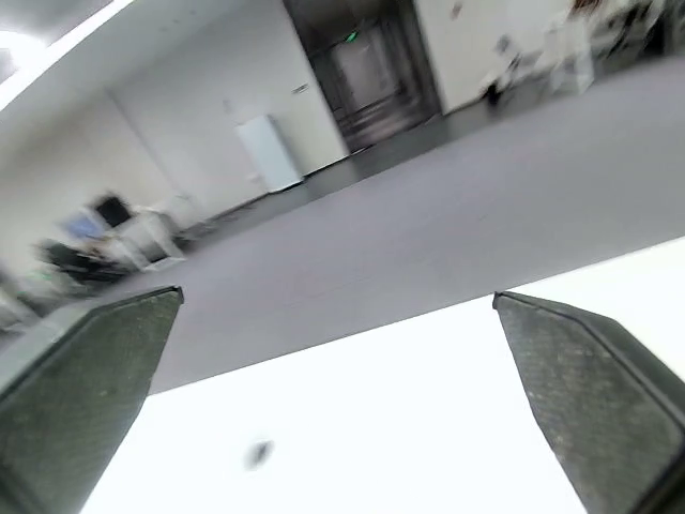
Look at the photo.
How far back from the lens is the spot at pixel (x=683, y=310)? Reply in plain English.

Relative to the camera, the spot at pixel (x=683, y=310) sits at a depth of 26.3 centimeters.

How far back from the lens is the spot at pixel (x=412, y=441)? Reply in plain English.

Relative to the camera, the spot at pixel (x=412, y=441) sits at a depth of 27.3 centimeters.

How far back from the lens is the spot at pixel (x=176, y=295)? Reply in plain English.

Relative to the camera, the spot at pixel (x=176, y=295) sits at a depth of 9.6 centimeters.

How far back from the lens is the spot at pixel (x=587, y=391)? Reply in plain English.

Relative to the camera, the spot at pixel (x=587, y=391) sits at a depth of 6.4 centimeters.

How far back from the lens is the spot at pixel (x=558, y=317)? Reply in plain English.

Relative to the camera, the spot at pixel (x=558, y=317) sits at a depth of 7.0 centimeters.

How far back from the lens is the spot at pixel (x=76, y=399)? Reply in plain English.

Relative to the camera, the spot at pixel (x=76, y=399) sits at a depth of 6.1 centimeters.

